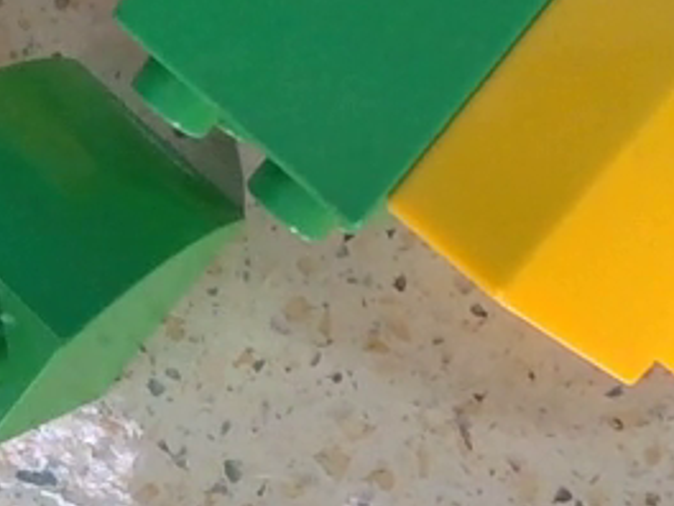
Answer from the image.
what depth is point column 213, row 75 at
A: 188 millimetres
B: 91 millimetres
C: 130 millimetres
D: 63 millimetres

B

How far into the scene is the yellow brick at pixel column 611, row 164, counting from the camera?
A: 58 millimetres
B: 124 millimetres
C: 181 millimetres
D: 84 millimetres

D

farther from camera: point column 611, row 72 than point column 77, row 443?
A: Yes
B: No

B

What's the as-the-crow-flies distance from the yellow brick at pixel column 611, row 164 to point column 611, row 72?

8 millimetres.

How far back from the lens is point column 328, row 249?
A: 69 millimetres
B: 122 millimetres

B

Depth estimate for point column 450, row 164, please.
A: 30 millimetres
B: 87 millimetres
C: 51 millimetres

B

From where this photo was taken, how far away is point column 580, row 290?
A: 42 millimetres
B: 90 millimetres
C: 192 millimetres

B

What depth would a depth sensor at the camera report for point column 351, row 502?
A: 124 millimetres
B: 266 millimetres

A

